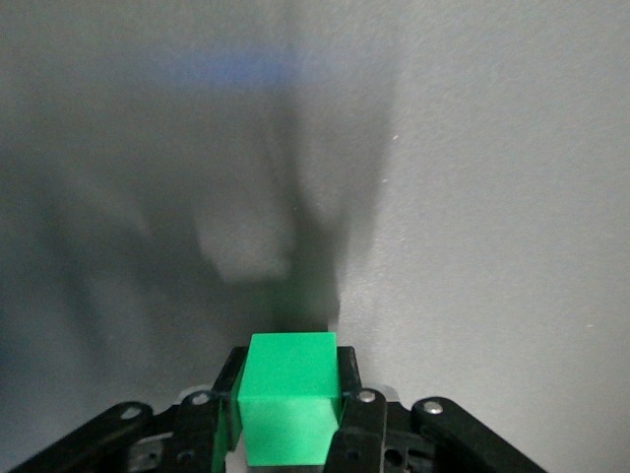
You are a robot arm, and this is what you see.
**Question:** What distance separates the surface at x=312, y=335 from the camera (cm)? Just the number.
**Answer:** 15.4

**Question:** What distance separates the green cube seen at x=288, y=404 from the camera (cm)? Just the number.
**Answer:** 12.9

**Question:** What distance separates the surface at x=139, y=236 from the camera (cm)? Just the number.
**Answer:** 14.1

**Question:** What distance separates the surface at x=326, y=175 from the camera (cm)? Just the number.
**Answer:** 13.5

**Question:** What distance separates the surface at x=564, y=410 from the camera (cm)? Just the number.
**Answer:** 20.5

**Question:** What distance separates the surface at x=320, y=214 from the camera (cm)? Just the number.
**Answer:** 14.2

